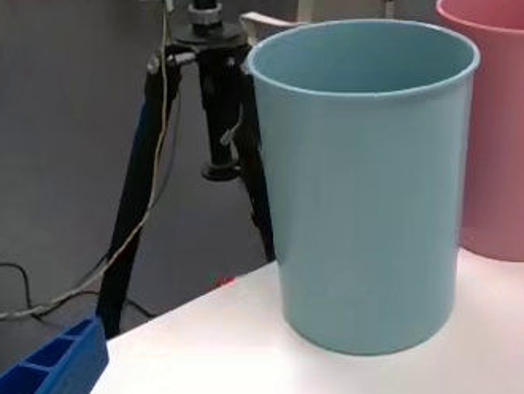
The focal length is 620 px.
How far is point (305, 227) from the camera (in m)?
0.436
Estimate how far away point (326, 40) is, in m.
0.513
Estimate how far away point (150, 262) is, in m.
2.031
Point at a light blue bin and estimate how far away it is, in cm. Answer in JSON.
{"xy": [364, 153], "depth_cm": 39.1}
